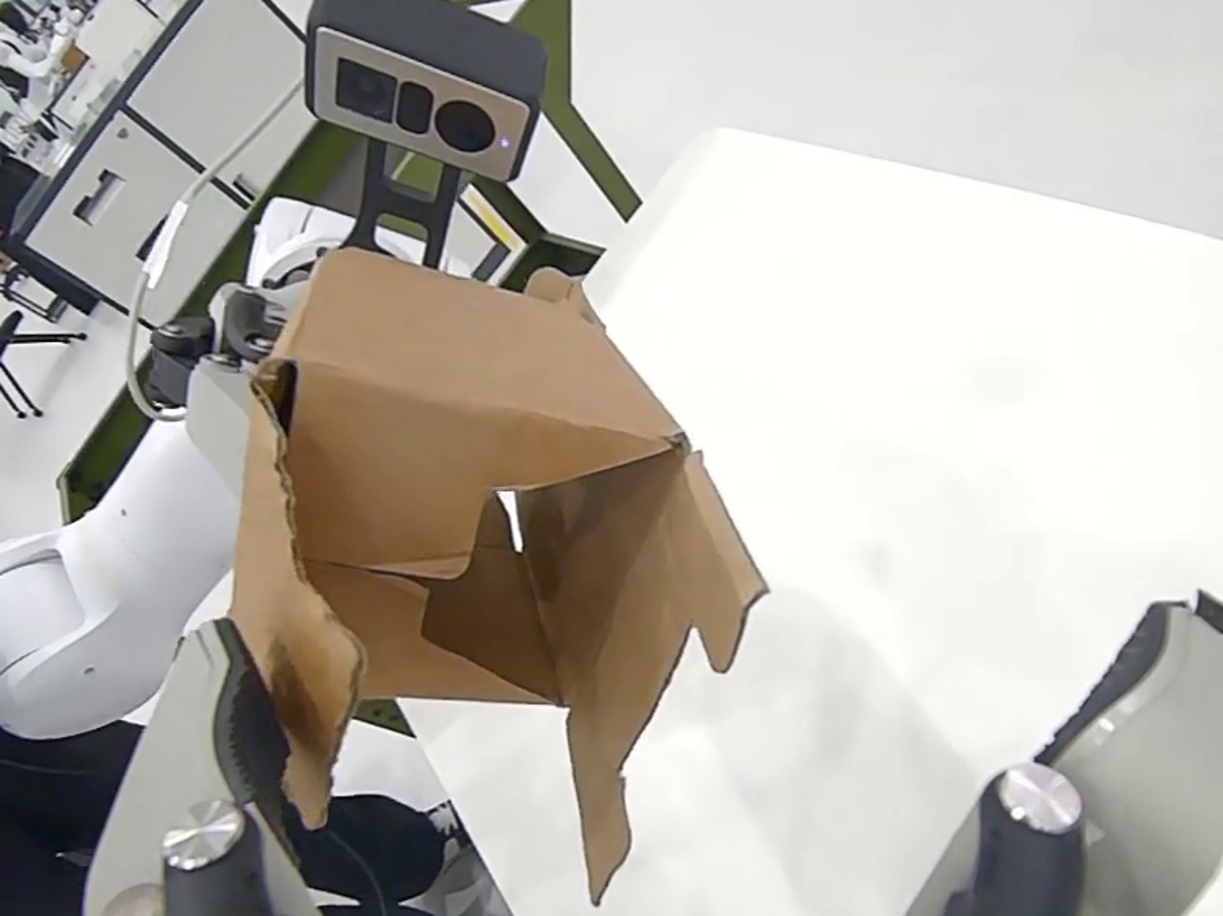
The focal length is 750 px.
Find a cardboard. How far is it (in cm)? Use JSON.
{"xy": [408, 397], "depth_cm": 14.1}
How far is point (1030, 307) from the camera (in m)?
0.451
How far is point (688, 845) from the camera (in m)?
0.459
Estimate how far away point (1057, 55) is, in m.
1.233
